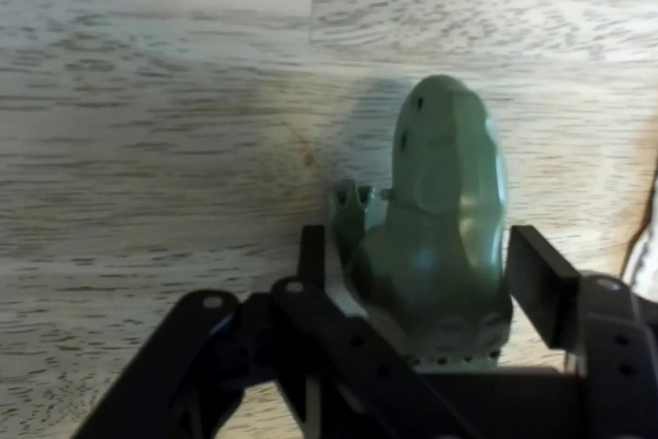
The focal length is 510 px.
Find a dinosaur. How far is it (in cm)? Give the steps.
Position in the image: (441, 181)
Opposite edges: (412, 89), (426, 361)
Span in pixels = √((426 − 412)² + (361 − 89)²) = 272 px
Real span ≈ 7.4 cm
Depth = focal length × real span ÷ span in pixels = 510 × 7.4 ÷ 272 = 13.9 cm
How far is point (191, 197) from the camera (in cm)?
15.6
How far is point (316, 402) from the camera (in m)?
0.103
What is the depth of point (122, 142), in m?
0.144
